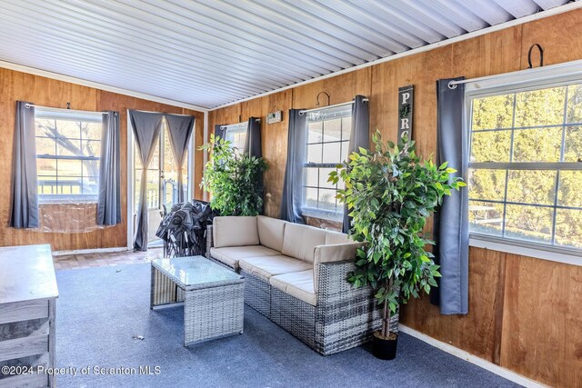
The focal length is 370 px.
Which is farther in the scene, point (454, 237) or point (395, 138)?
point (395, 138)

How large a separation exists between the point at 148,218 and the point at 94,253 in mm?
968

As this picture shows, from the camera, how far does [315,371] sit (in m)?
2.56

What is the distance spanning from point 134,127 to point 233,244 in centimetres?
295

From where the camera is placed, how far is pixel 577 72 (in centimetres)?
224

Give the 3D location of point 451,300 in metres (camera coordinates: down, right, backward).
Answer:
(0.79, 1.19, -2.75)

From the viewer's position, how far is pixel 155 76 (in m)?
4.92

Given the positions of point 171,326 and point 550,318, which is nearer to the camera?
point 550,318

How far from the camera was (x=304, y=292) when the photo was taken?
289cm

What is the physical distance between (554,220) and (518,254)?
0.31 meters

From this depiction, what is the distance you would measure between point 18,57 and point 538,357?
6.33 meters

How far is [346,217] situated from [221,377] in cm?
182

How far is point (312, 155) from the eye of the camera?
4.40m

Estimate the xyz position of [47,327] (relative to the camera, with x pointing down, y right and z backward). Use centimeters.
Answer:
(73, -133, -203)

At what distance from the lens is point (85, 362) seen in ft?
8.52

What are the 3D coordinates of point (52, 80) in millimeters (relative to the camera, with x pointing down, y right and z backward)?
(-1681, -3530, -5480)

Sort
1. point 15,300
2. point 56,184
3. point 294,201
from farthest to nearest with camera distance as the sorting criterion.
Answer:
point 56,184 > point 294,201 > point 15,300

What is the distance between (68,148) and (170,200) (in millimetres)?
1729

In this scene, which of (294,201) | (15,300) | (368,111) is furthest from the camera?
(294,201)

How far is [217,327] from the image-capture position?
2.99 metres

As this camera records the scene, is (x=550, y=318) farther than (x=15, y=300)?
Yes

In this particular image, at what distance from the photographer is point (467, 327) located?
280cm

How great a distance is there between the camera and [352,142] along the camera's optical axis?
11.7 ft
